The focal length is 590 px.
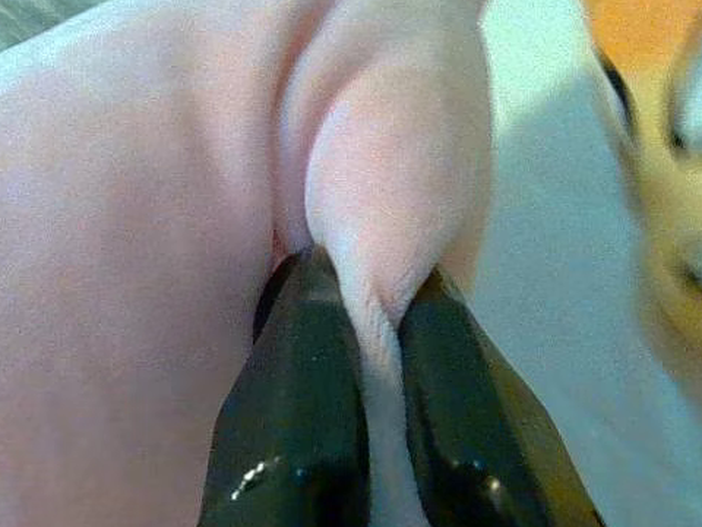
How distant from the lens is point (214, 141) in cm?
10.2

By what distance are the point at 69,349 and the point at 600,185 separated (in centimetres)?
28.8

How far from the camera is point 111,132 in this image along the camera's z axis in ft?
0.330

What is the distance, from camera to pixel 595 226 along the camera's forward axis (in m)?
0.297

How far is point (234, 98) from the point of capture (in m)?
0.106

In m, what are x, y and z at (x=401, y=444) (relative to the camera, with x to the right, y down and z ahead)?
(0.005, 0.020, 0.068)

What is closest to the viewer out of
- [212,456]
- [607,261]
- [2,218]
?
[212,456]

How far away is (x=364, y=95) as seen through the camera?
9.6 centimetres

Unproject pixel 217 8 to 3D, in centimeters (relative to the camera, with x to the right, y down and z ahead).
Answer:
(-2.9, -5.5, 12.3)

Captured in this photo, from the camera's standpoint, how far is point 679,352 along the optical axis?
0.232 metres

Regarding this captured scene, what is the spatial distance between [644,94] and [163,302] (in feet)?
0.999

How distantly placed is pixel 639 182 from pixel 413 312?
253 millimetres

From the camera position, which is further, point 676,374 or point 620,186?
point 620,186

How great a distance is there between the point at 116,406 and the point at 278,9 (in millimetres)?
83

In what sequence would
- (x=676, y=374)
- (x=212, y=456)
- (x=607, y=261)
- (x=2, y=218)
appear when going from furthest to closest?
(x=607, y=261), (x=676, y=374), (x=2, y=218), (x=212, y=456)

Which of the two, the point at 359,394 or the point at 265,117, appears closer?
the point at 359,394

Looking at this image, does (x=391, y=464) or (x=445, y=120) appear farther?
(x=445, y=120)

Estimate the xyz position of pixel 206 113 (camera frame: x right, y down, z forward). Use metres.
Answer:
(-0.026, -0.027, 0.105)

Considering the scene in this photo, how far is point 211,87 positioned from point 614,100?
11.46 inches

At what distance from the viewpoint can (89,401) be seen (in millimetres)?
83

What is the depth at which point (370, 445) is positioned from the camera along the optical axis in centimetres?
6.7

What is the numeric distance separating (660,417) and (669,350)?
26 mm

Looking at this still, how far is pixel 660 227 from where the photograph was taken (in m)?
0.259
